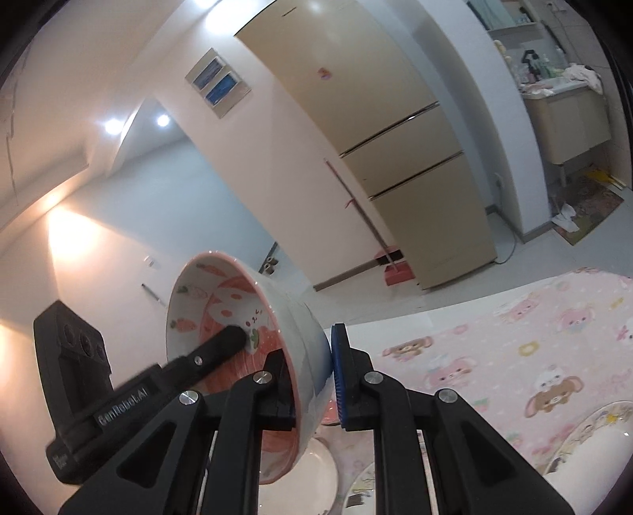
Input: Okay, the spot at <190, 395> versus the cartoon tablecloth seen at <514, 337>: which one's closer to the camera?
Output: The spot at <190, 395>
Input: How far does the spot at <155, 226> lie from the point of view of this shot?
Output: 2.29 m
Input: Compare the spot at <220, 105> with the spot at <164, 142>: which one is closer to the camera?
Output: The spot at <220, 105>
